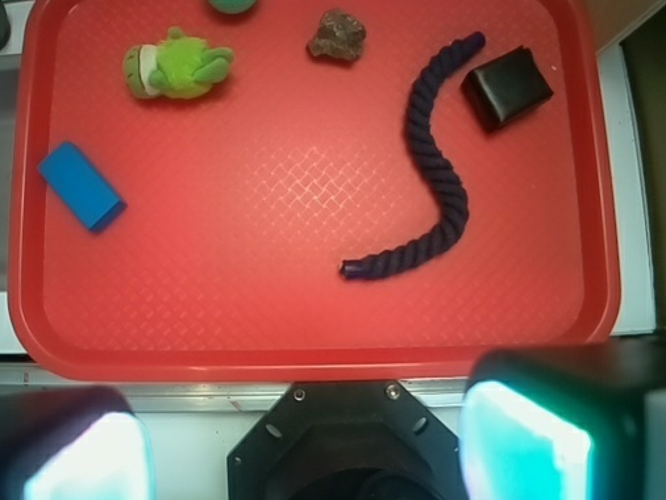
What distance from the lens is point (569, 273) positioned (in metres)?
0.31

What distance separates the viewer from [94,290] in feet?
0.93

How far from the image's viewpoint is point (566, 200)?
0.32 m

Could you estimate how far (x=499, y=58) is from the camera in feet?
1.01

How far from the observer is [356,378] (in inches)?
10.97

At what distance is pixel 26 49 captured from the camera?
28.6cm

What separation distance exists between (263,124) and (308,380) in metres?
0.18

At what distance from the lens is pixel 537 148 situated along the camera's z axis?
0.32 m

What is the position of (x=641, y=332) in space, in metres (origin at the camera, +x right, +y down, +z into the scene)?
(0.228, 0.060, 0.315)

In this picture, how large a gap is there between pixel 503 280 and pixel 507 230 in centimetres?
3.6

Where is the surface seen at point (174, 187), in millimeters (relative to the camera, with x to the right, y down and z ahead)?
(-109, -43, 295)

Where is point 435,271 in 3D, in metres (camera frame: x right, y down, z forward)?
(0.071, 0.015, 0.304)

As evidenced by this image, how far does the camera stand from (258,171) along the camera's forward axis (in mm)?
301

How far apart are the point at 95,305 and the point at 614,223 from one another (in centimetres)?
36.3

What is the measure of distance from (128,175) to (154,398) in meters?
0.15

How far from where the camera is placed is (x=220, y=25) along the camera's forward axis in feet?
1.02

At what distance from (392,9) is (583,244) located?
0.726 feet

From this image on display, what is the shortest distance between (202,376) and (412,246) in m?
0.16
